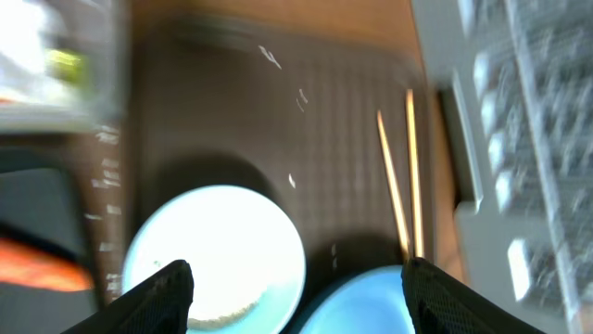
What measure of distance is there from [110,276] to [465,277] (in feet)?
1.21

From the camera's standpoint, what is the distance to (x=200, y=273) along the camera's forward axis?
0.766ft

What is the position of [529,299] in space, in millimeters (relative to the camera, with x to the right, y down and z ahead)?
(232, 133, 300)

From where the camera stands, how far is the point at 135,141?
0.764ft

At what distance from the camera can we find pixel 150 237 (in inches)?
7.98

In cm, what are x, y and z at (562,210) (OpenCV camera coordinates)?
(23.7, 3.8, 26.7)

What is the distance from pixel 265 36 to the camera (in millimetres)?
279

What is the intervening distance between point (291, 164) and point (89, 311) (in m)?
0.19

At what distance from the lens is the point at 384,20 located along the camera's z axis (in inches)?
13.28

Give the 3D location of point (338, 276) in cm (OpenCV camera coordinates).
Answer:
(3.9, 10.6, 29.2)

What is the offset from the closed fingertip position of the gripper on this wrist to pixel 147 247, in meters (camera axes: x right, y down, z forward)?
(-0.103, 0.021, 0.110)

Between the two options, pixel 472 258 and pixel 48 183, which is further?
pixel 472 258

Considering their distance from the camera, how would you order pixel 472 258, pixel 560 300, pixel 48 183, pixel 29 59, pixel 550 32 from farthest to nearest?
pixel 472 258
pixel 560 300
pixel 550 32
pixel 48 183
pixel 29 59

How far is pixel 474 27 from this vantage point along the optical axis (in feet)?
0.98

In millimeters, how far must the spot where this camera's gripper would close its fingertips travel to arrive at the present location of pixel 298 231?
186

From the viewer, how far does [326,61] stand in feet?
0.99

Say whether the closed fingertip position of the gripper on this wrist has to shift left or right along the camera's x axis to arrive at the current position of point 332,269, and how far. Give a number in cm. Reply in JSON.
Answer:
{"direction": "right", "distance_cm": 3.3}

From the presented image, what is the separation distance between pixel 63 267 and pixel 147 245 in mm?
59

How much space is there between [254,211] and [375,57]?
0.704 ft

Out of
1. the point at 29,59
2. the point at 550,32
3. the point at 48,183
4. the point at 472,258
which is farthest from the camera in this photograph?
the point at 472,258

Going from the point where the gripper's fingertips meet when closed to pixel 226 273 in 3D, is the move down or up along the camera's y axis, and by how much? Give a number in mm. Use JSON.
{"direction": "down", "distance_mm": 52}

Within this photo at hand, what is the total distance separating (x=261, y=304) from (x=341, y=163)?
147mm

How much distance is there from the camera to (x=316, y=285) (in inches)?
11.14

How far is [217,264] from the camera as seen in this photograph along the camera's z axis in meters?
0.24

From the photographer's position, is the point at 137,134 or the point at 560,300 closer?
the point at 137,134

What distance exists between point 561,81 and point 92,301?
0.41 m

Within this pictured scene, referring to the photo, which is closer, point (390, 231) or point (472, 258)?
point (390, 231)
